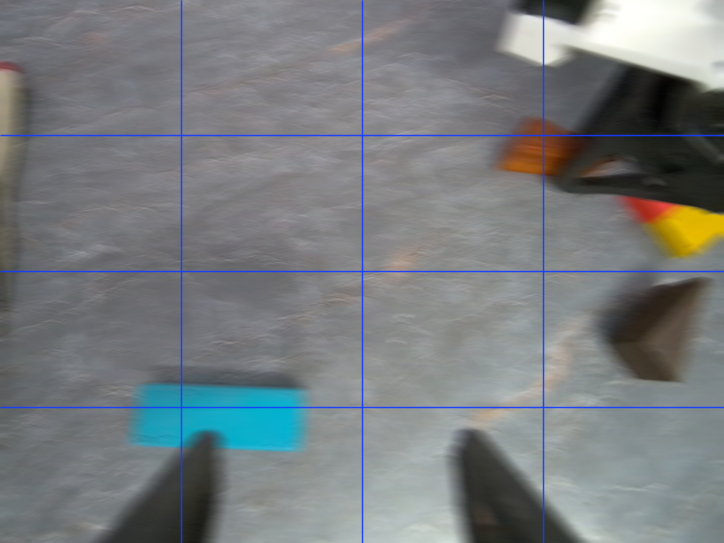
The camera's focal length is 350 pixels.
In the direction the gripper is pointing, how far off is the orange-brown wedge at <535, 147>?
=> 173 mm
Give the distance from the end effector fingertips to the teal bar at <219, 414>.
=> 122 mm
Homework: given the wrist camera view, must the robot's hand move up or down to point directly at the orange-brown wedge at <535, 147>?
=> up
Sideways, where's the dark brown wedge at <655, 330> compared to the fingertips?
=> right: 184 mm
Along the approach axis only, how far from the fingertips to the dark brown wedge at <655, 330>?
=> 97 mm
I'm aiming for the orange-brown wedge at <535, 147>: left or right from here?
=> right
